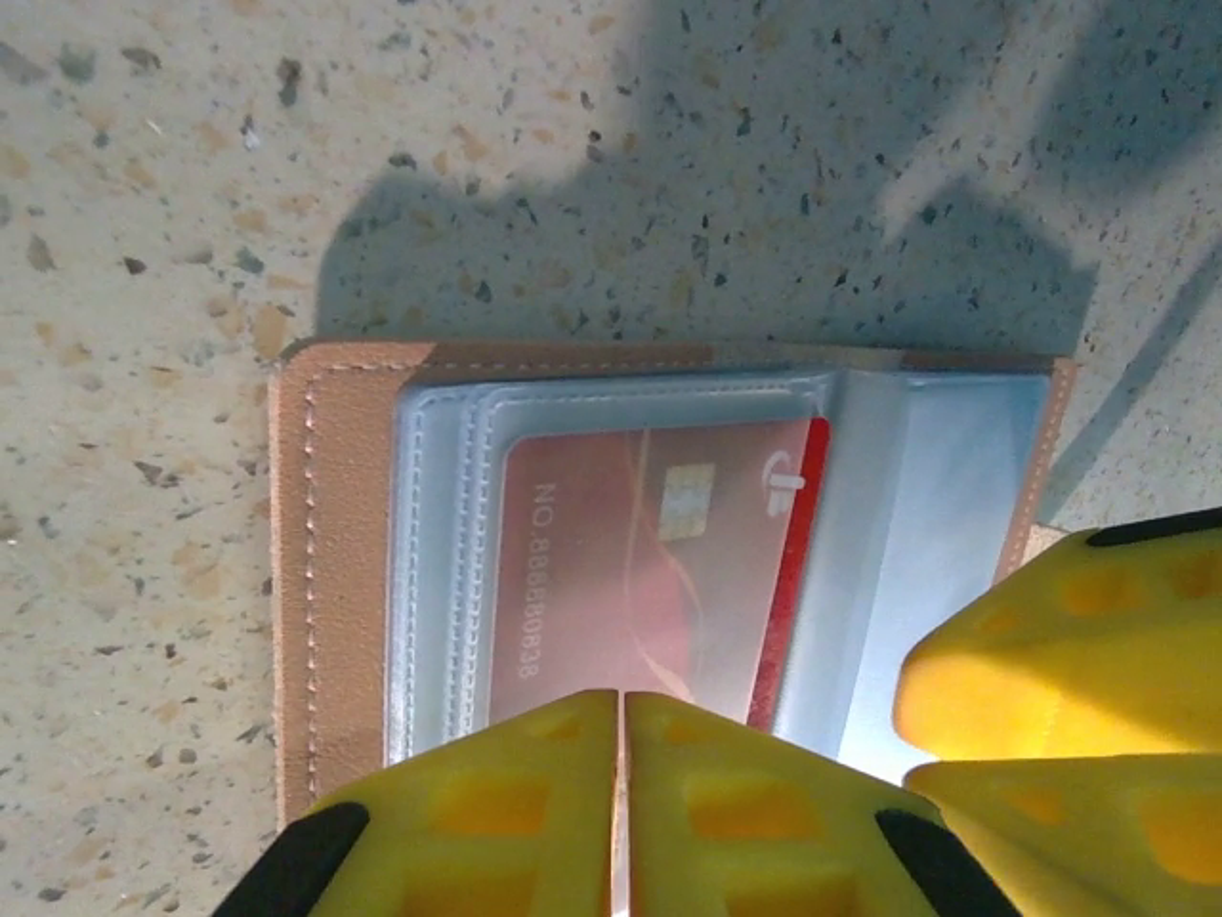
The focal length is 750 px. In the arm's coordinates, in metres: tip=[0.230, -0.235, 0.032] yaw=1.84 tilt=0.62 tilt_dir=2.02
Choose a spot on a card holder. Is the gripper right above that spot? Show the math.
Card holder: pixel (335, 575)
Where the gripper would land: (566, 675)
Error right in the image ≈ -0.027 m
Error up in the image ≈ 0.022 m
Image right, in the arm's axes = (cos(yaw), sin(yaw)) = (cos(1.84), sin(1.84)) = (-0.266, 0.964)
Image up, in the arm's axes = (-sin(yaw), cos(yaw)) = (-0.964, -0.266)
Move = error right × image right + error up × image up = -0.027 × (-0.266, 0.964) + 0.022 × (-0.964, -0.266) = (-0.014, -0.032) m
New position = tip + move = (0.230, -0.235) + (-0.014, -0.032) = (0.216, -0.267) m
Distance to move = √((-0.014)² + (-0.032)²) = 0.035 m
Lined up (within 0.02 m)? 0.035 ≥ 0.02, so no
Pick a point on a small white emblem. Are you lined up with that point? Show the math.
Small white emblem: pixel (783, 488)
Where the gripper would land: (566, 675)
Error right in the image ≈ 0.040 m
Error up in the image ≈ 0.019 m
Image right, in the arm's axes = (cos(yaw), sin(yaw)) = (cos(1.84), sin(1.84)) = (-0.266, 0.964)
Image up, in the arm's axes = (-sin(yaw), cos(yaw)) = (-0.964, -0.266)
Move = error right × image right + error up × image up = 0.040 × (-0.266, 0.964) + 0.019 × (-0.964, -0.266) = (-0.029, 0.034) m
New position = tip + move = (0.230, -0.235) + (-0.029, 0.034) = (0.201, -0.201) m
Distance to move = √((-0.029)² + 0.034²) = 0.045 m
Lined up (within 0.02 m)? 0.045 ≥ 0.02, so no
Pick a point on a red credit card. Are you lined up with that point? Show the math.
Red credit card: pixel (640, 575)
Where the gripper would land: (566, 675)
Error right in the image ≈ 0.013 m
Error up in the image ≈ 0.012 m
Image right, in the arm's axes = (cos(yaw), sin(yaw)) = (cos(1.84), sin(1.84)) = (-0.266, 0.964)
Image up, in the arm's axes = (-sin(yaw), cos(yaw)) = (-0.964, -0.266)
Move = error right × image right + error up × image up = 0.013 × (-0.266, 0.964) + 0.012 × (-0.964, -0.266) = (-0.015, 0.009) m
New position = tip + move = (0.230, -0.235) + (-0.015, 0.009) = (0.215, -0.226) m
Distance to move = √((-0.015)² + 0.009²) = 0.017 m
Lined up (within 0.02 m)? 0.017 < 0.02, so yes
